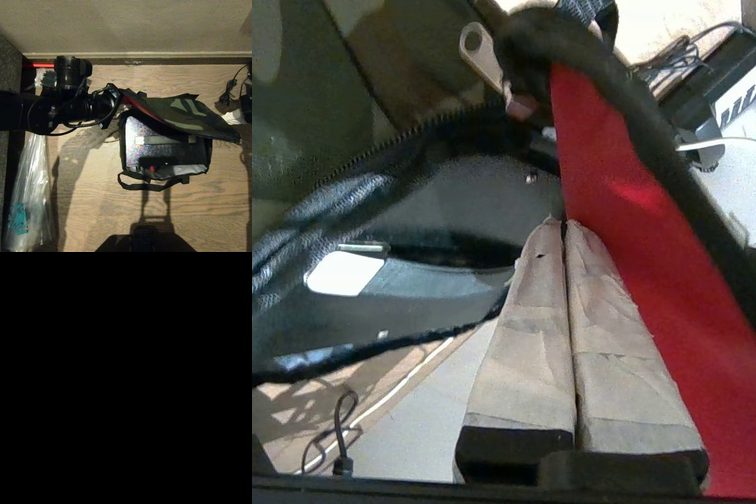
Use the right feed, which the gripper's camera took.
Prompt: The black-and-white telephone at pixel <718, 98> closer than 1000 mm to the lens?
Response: Yes.

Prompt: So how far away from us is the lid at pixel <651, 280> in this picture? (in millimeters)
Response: I'd estimate 131 mm.

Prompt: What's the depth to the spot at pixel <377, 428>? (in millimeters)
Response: About 1006 mm from the camera.

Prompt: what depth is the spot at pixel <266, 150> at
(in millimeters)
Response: It's about 152 mm away.

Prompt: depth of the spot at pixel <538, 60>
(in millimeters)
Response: About 133 mm from the camera.

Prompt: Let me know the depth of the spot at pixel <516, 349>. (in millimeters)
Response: The camera is 94 mm from the spot at pixel <516, 349>.

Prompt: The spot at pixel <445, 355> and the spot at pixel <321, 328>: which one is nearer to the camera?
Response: The spot at pixel <321, 328> is closest.

